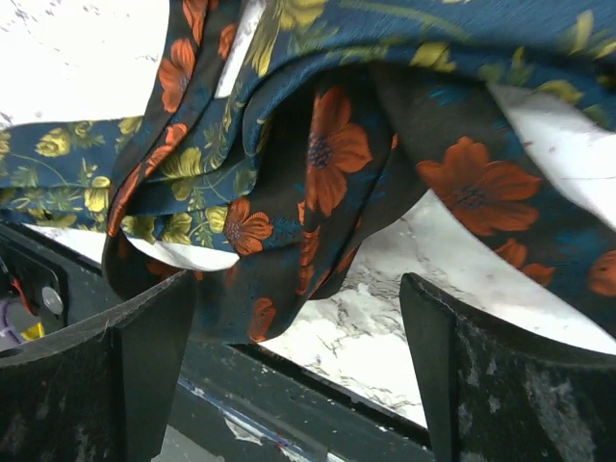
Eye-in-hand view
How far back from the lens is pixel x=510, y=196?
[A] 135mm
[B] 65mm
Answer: [A] 135mm
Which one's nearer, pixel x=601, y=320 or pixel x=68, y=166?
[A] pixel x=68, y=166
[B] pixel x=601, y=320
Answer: [B] pixel x=601, y=320
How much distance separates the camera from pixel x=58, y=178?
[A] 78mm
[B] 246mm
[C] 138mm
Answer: [B] 246mm
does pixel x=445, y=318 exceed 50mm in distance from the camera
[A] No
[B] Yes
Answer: [B] Yes
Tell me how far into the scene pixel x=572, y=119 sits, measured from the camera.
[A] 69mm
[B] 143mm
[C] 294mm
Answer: [B] 143mm
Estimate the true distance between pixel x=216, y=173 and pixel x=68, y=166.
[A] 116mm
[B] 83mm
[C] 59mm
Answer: [A] 116mm
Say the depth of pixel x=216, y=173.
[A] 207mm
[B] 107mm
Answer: [A] 207mm
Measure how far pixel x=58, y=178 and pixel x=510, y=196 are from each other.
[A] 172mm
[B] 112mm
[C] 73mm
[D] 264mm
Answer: [D] 264mm
